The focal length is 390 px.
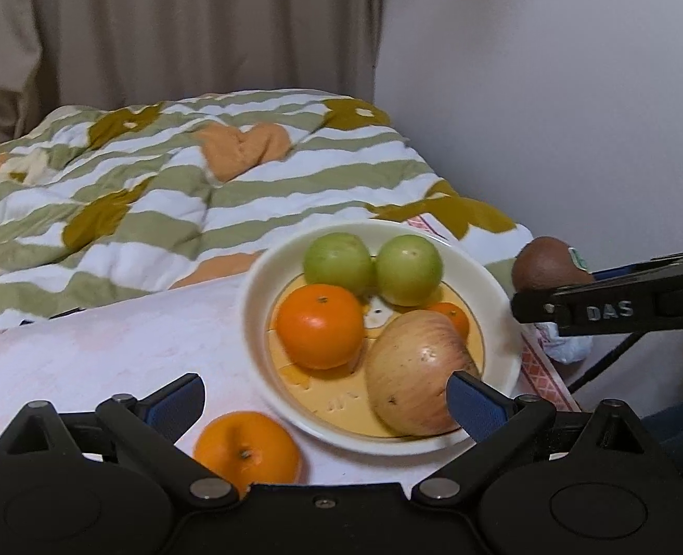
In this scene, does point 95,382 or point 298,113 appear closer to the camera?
point 95,382

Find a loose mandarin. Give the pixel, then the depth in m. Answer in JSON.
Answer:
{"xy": [246, 452], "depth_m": 0.174}

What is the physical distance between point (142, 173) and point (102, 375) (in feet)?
2.039

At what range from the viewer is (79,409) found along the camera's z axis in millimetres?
216

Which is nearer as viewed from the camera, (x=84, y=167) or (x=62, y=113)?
(x=84, y=167)

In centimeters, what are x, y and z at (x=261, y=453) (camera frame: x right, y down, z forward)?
(-3.9, 8.7, 17.6)

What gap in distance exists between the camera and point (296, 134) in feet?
2.873

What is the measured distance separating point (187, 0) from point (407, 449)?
1.328m

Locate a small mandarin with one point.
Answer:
(453, 317)

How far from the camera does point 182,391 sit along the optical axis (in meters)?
0.119

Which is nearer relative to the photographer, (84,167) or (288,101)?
(84,167)

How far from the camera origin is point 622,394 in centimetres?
61.3

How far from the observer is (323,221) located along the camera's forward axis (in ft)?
1.987

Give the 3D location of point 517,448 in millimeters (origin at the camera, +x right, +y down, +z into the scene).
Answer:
(39, 37, 73)

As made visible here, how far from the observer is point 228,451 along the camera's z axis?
17.3 cm

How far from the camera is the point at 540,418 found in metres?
0.084

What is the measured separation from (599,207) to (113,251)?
0.843 meters

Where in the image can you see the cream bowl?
(503,301)

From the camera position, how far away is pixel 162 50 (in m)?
1.032

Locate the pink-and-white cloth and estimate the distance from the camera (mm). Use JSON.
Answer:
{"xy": [107, 343], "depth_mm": 257}

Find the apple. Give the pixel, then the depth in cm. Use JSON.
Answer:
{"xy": [412, 371], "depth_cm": 19.8}

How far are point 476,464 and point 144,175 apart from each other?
829 millimetres

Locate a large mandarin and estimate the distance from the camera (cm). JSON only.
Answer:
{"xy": [321, 327], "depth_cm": 23.6}
